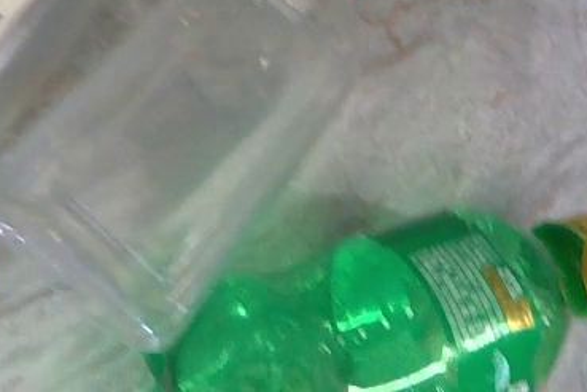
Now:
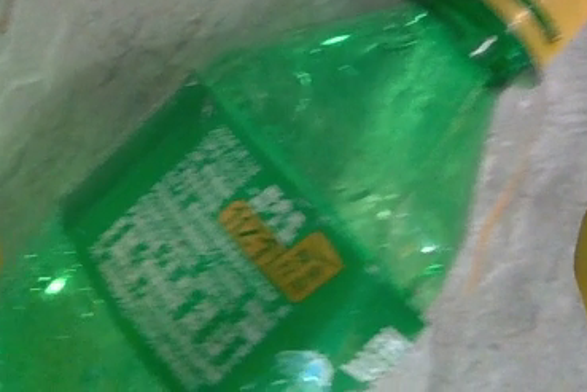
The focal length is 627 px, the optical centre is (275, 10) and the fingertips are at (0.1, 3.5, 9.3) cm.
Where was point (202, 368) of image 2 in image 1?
[465, 337]
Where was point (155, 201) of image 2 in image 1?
[445, 250]
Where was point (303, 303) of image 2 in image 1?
[513, 333]
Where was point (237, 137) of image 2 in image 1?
[488, 243]
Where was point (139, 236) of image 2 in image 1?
[439, 261]
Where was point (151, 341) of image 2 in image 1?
[445, 312]
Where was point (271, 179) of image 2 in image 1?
[506, 266]
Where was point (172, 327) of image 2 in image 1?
[455, 309]
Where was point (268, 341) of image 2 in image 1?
[494, 342]
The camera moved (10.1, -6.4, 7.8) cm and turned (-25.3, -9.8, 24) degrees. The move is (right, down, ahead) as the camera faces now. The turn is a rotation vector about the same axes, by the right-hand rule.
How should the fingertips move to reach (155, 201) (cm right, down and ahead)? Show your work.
In image 1: (445, 250)
Lens distortion: small
Without the rotation = (445, 250) rotated by (25.3, 9.8, -24) degrees = (585, -138)
Shift in x = 585 - 155 = 430 px
Pixels from centre = 585 - 275 = 310 px
Depth = (focal length * move right - pixels from centre * move ahead) / shift = (627 * 10.1 - 310 * 7.8) / 430 = (6332.7 - 2418) / 430 = 3914.7 / 430 = 9.1 cm
Right of the camera = (x - centre x) * depth / focal length = (155 - 275) * 9.1 / 627 = -1.7 cm
Down from the camera = (y - centre y) * depth / focal length = (201 - 10) * 9.1 / 627 = 2.8 cm
Offset = (right, down, depth) - fingertips = (-1.7, 2.8, 9.1) - (0.1, 3.5, 9.3) = (-1.8, -0.7, -0.2) cm
Between the fingers? yes
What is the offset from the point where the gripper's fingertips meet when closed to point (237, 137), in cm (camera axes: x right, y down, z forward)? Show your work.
In image 1: (488, 243)
Lens distortion: small
Without the rotation = (488, 243) rotated by (25.3, 9.8, -24) degrees = (629, -164)
Shift in x = 629 - 237 = 392 px
Pixels from centre = 629 - 275 = 354 px
Depth = (focal length * move right - pixels from centre * move ahead) / shift = (627 * 10.1 - 354 * 7.8) / 392 = (6332.7 - 2761.2) / 392 = 3571.5 / 392 = 9.1 cm
Right of the camera = (x - centre x) * depth / focal length = (237 - 275) * 9.1 / 627 = -0.6 cm
Down from the camera = (y - centre y) * depth / focal length = (137 - 10) * 9.1 / 627 = 1.8 cm
Offset = (right, down, depth) - fingertips = (-0.6, 1.8, 9.1) - (0.1, 3.5, 9.3) = (-0.7, -1.7, -0.2) cm
Between the fingers? maybe
